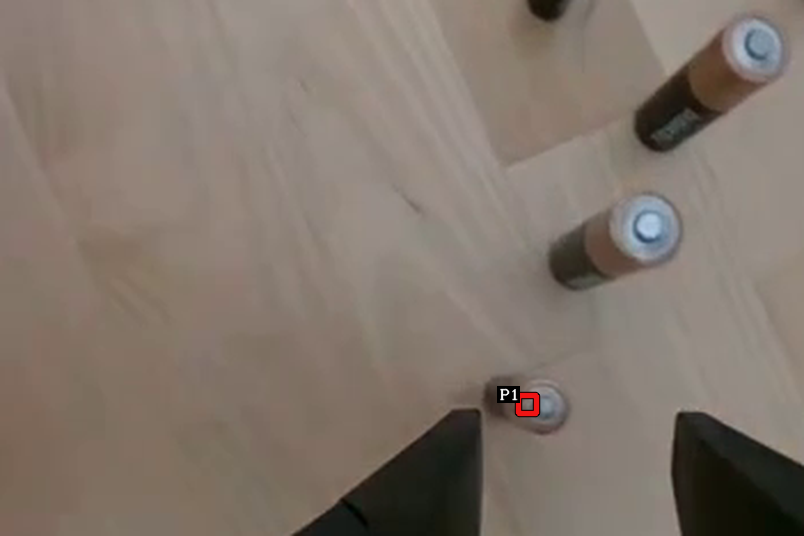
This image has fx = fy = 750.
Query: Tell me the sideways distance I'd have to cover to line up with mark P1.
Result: Just about 8 millimetres to the left.
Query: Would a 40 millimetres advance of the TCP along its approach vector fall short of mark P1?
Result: No.
